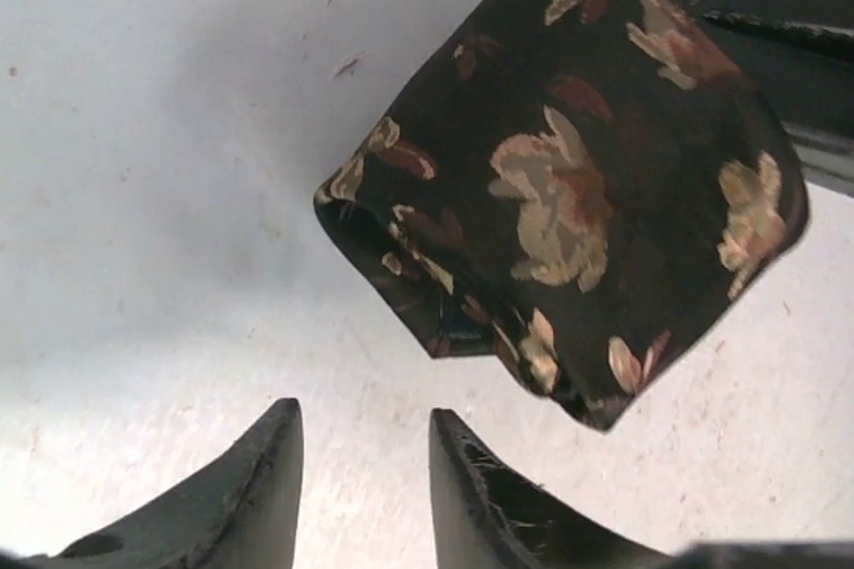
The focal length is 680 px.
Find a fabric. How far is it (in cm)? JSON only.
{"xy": [561, 206], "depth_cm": 12.9}
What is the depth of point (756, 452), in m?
0.28
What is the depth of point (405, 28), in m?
0.17
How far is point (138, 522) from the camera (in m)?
0.08
